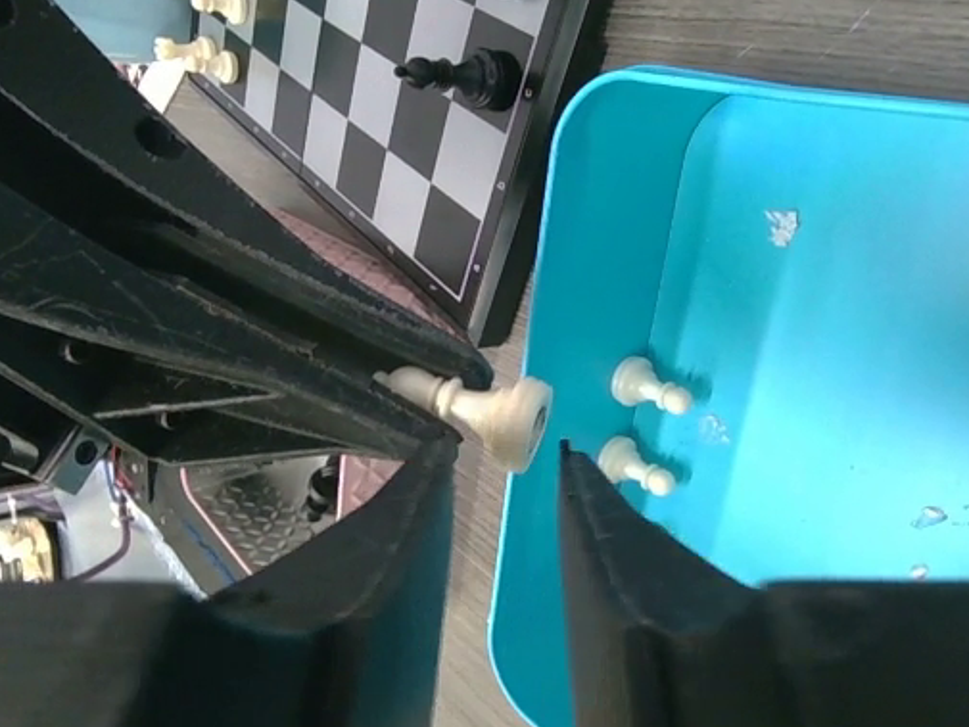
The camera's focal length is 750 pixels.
Does the off-white pawn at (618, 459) have to move farther from or closer to the camera to get to the off-white chessman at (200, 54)?
(A) closer
(B) farther
Answer: (B) farther
Compared with the board at (434, 179), is the off-white chessman down or up in the picture?
(A) up
(B) down
Answer: (A) up
Does the board at (434, 179) appear to the left or to the right of the off-white chessman in the frame?
(A) right
(B) left
Answer: (A) right
what sideways direction should the blue tray at (904, 373) move in to be centred in the image horizontally?
(A) right
(B) left
Answer: (B) left
To reach the board at (434, 179), which is stationary, would the blue tray at (904, 373) move closer to the camera or farther from the camera?
(A) farther
(B) closer
Answer: (A) farther
Compared with the off-white chessman, is the blue tray at (904, 373) down or up in the picture?
(A) up
(B) down
Answer: (B) down
